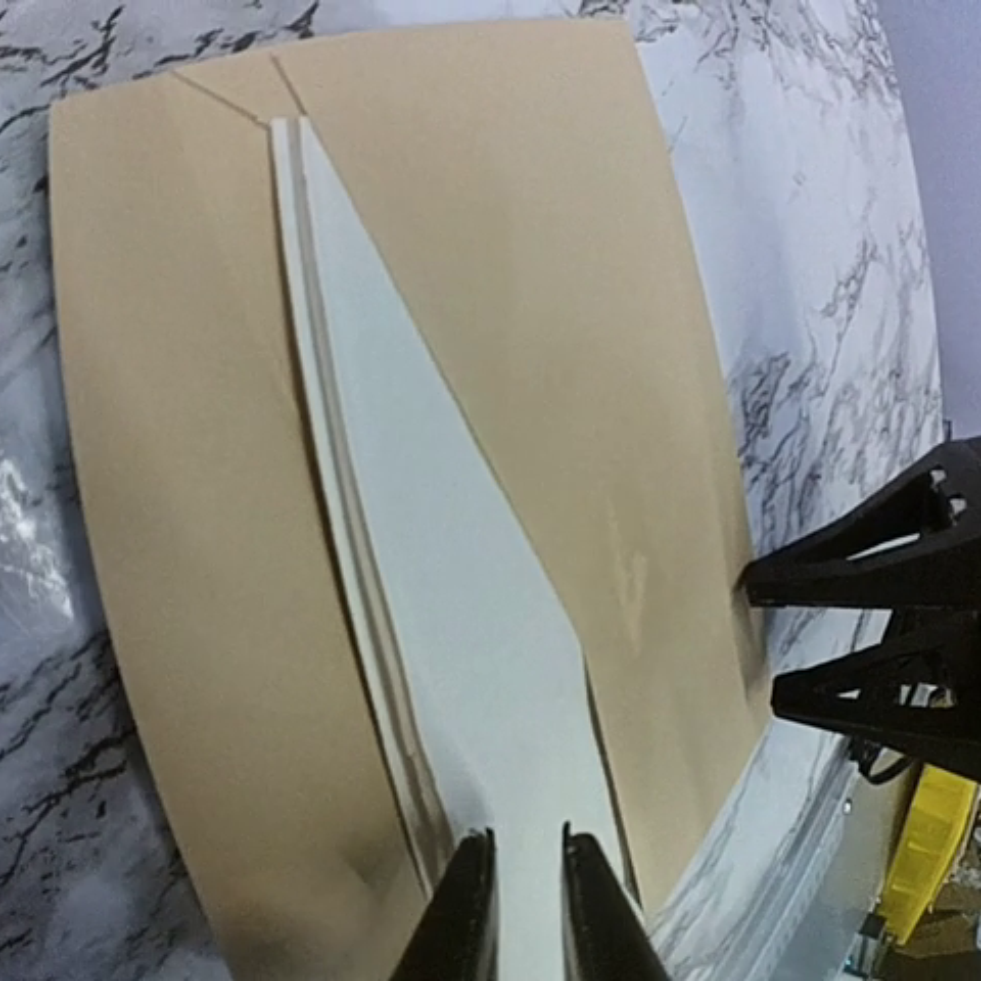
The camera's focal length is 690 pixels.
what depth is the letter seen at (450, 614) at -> Roughly 10.9 cm
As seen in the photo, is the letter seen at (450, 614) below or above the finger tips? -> Above
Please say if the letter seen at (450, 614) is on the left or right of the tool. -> Left
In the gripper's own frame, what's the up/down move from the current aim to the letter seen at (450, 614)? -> 2.6 cm up
